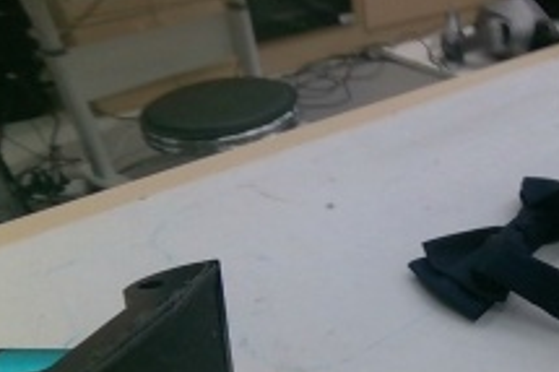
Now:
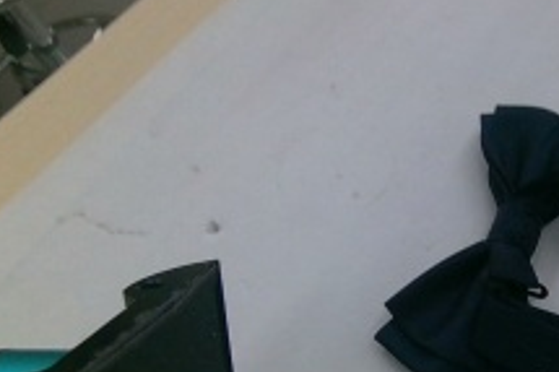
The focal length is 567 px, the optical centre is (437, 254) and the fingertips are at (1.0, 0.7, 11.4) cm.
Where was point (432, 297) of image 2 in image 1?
[455, 250]
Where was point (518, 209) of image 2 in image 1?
[529, 214]
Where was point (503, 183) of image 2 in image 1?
[524, 204]
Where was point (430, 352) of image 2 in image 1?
[443, 274]
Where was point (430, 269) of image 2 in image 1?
[459, 232]
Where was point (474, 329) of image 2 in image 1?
[478, 261]
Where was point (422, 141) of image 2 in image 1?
[483, 191]
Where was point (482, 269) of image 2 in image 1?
[493, 235]
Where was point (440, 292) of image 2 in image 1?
[461, 248]
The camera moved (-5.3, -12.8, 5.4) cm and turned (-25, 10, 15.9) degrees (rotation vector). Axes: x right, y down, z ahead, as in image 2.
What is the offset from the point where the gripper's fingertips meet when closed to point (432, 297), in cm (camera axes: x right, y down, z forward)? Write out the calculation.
Match in image 1: (455, 250)
Lens distortion: small
With the camera's turn undone = (455, 250) rotated by (25, -10, -15.9) degrees = (312, -5)
Parallax in y = -5 - 297 = -302 px
Pixels from centre = -5 - 254 = -259 px
Depth = (focal length * move down - pixels from centre * move ahead) / parallax = (567 * (-12.8) - (-259) * 5.4) / (-302) = (-7257.6 - (-1398.6)) / (-302) = -5859 / (-302) = 19.4 cm
Right of the camera = (x - centre x) * depth / focal length = (432 - 437) * 19.4 / 567 = -0.2 cm
Down from the camera = (y - centre y) * depth / focal length = (297 - 254) * 19.4 / 567 = 1.5 cm
Offset = (right, down, depth) - fingertips = (-0.2, 1.5, 19.4) - (1.0, 0.7, 11.4) = (-1.2, 0.8, 8.0) cm
Between the fingers? no
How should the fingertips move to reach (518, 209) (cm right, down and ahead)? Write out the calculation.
Match in image 1: (529, 214)
Lens distortion: small
With the camera's turn undone = (529, 214) rotated by (25, -10, -15.9) degrees = (381, -70)
Parallax in y = -70 - 209 = -279 px
Pixels from centre = -70 - 254 = -324 px
Depth = (focal length * move down - pixels from centre * move ahead) / parallax = (567 * (-12.8) - (-324) * 5.4) / (-279) = (-7257.6 - (-1749.6)) / (-279) = -5508 / (-279) = 19.7 cm
Right of the camera = (x - centre x) * depth / focal length = (518 - 437) * 19.7 / 567 = 2.8 cm
Down from the camera = (y - centre y) * depth / focal length = (209 - 254) * 19.7 / 567 = -1.6 cm
Offset = (right, down, depth) - fingertips = (2.8, -1.6, 19.7) - (1.0, 0.7, 11.4) = (1.8, -2.3, 8.3) cm
Between the fingers? no
